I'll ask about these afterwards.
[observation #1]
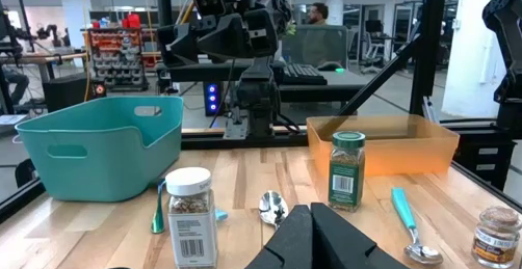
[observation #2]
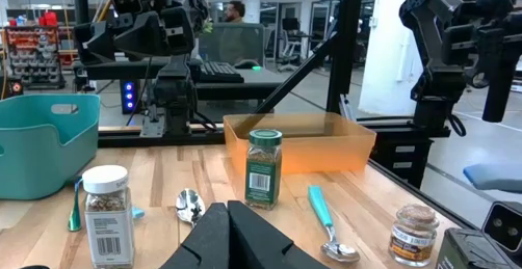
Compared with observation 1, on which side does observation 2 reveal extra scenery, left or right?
right

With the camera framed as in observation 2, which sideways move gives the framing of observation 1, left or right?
left

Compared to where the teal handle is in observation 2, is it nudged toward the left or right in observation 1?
right

